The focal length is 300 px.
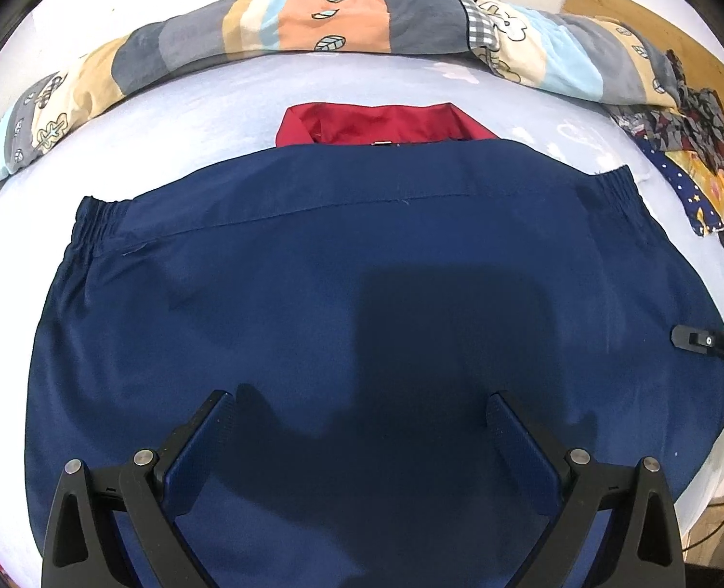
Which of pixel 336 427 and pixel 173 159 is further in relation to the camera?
pixel 173 159

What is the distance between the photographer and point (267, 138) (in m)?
0.236

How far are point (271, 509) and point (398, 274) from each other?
0.118 meters

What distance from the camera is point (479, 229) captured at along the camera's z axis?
0.497ft

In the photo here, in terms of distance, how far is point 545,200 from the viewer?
0.166m

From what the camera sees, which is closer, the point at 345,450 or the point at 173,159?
the point at 345,450

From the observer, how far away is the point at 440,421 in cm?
10.9

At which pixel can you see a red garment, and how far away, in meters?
[380, 126], 0.223 meters

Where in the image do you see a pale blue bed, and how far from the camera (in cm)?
(181, 113), 27.7 cm

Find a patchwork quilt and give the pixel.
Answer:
(317, 21)

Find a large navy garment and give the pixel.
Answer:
[354,282]

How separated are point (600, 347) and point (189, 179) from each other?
10.86 inches

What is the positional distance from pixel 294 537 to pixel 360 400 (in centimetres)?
6.6

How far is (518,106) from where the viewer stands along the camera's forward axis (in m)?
0.312

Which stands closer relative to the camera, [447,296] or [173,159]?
[447,296]

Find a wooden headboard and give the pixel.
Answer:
(654, 19)

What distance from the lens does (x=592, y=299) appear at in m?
0.131

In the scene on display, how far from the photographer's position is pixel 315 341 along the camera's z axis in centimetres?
12.3

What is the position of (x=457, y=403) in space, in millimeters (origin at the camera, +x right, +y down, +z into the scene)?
(39, 44, 111)

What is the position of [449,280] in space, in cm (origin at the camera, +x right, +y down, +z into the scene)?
(4.1, -0.6, 13.5)

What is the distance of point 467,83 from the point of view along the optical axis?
13.22 inches

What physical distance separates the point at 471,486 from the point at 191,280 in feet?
0.540
